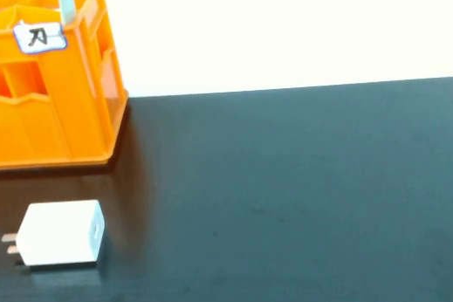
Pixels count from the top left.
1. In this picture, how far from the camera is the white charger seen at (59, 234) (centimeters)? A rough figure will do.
Around 40 cm
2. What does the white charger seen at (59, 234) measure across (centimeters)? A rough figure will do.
Around 7 cm
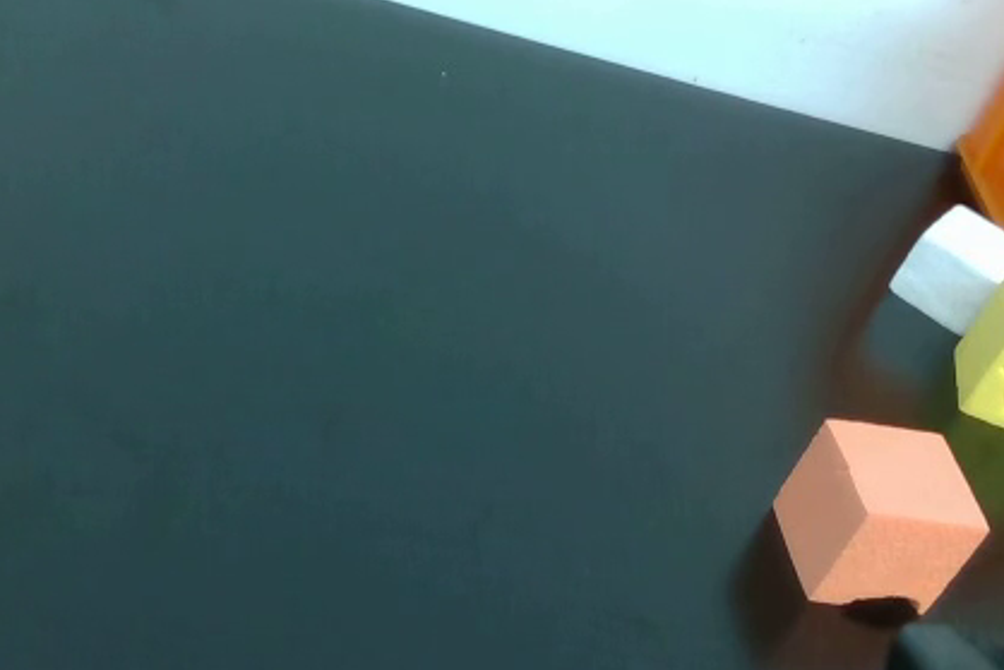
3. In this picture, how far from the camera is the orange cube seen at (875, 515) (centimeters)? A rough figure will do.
Around 39 cm
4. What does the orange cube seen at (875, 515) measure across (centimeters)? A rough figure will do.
Around 6 cm
